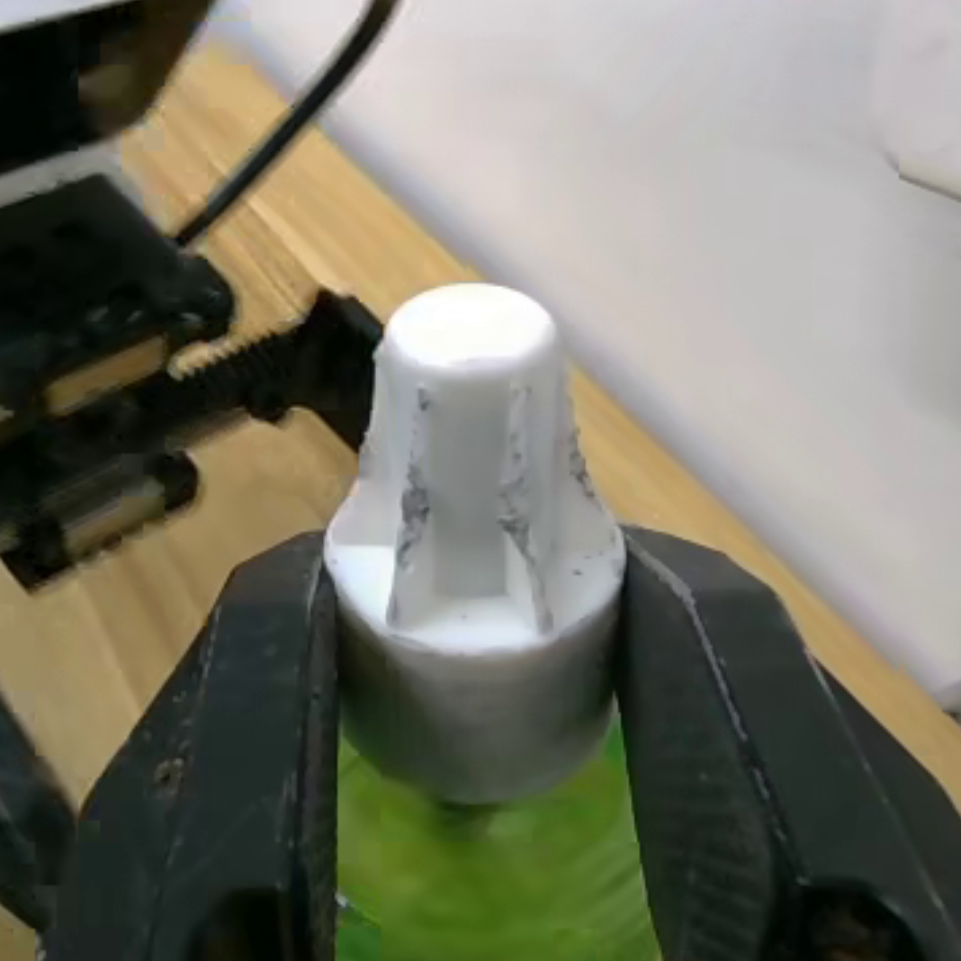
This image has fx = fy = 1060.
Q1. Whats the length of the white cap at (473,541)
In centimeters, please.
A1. Roughly 4.4 centimeters.

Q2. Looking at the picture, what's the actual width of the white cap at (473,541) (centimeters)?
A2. Roughly 2.4 centimeters.

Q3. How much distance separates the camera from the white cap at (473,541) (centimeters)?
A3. Estimated at 8.4 centimeters.

